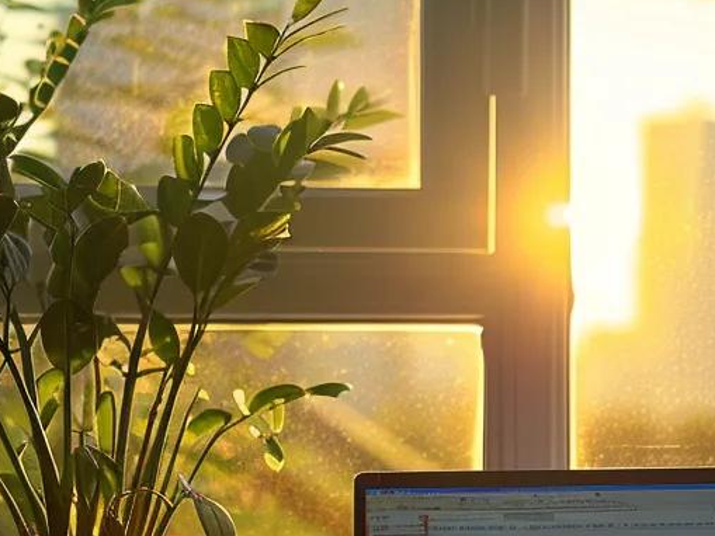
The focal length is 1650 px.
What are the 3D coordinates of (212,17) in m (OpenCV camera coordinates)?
(-0.18, -0.32, 2.17)

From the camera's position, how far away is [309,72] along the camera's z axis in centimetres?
215

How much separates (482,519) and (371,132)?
0.62 metres

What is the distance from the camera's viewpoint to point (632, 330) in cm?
206

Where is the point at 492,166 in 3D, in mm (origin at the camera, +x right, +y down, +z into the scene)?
(171, -129, 2103)

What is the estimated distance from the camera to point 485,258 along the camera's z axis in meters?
2.08

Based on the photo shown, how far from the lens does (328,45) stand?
2.16 meters

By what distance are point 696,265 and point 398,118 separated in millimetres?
423

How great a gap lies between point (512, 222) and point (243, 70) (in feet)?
1.48

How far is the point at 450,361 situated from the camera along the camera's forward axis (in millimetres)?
2089

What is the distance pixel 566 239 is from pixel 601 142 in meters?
0.14

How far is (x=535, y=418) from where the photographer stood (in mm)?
2039

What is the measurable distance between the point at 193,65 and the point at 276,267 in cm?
33

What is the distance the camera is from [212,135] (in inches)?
71.4

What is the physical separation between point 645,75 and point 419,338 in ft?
1.46

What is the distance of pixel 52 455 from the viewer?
195cm

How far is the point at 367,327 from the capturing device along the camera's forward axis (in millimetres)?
2108

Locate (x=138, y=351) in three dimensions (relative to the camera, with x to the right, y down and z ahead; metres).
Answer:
(-0.23, 0.09, 1.82)

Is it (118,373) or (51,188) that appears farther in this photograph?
(118,373)

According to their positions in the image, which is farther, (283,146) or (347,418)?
(347,418)

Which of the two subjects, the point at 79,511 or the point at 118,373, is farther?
the point at 118,373
